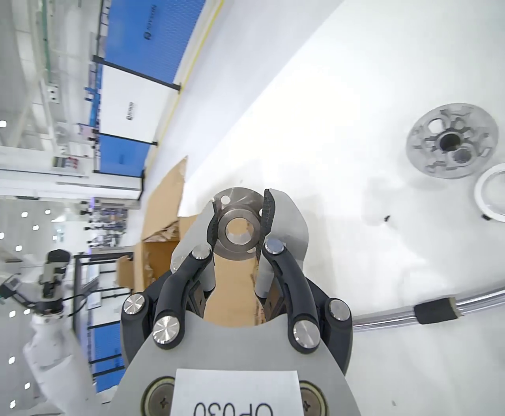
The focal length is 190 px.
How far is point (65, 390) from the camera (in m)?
0.390
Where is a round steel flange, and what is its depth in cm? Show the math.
Location: (237, 205)
Endpoints: (238, 187), (238, 260)
Size in pixels = 260 − 187 = 73 px
Real size ≈ 4.8 cm
Depth = focal length × real size ÷ size in pixels = 190 × 4.8 ÷ 73 = 12.5 cm
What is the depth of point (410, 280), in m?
0.189
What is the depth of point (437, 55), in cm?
17.4
